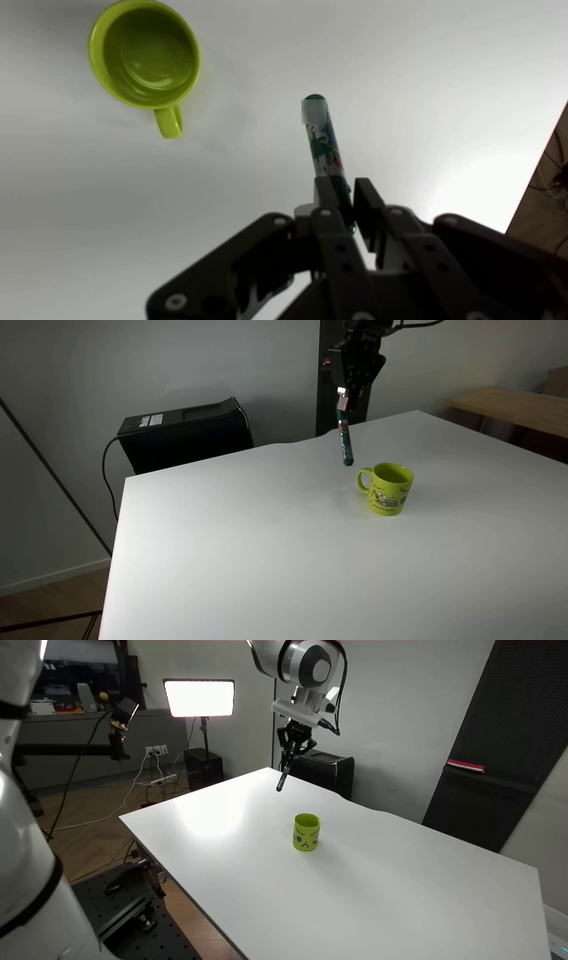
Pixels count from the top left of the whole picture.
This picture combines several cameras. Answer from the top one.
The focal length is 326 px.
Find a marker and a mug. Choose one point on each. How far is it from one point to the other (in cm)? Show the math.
Marker: pixel (326, 151), depth ≈ 18.8 cm
Mug: pixel (151, 58), depth ≈ 34.5 cm
Difference in the image plane ≈ 19.6 cm
Depth difference = 34.5 − 18.8 = 15.7 cm
Distance = √(difference in the image plane² + depth difference²) = √(19.6² + 15.7²) = 25.1 cm
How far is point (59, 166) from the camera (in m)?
0.364
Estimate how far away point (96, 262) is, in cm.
40.8
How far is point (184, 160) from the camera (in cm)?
39.5
